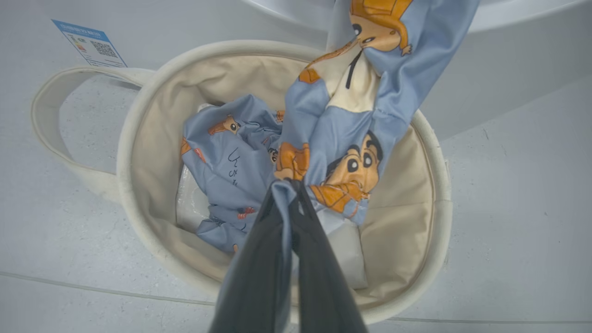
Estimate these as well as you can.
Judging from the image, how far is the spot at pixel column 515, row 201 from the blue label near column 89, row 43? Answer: about 36in
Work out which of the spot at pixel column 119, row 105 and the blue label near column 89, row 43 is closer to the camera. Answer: the blue label near column 89, row 43
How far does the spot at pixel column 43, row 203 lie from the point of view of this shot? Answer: about 14in
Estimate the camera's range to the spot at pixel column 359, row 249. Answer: about 11in
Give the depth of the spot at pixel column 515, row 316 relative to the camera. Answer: about 18in
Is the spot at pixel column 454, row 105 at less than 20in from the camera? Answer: yes
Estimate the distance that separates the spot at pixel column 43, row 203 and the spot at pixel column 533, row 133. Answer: about 46in
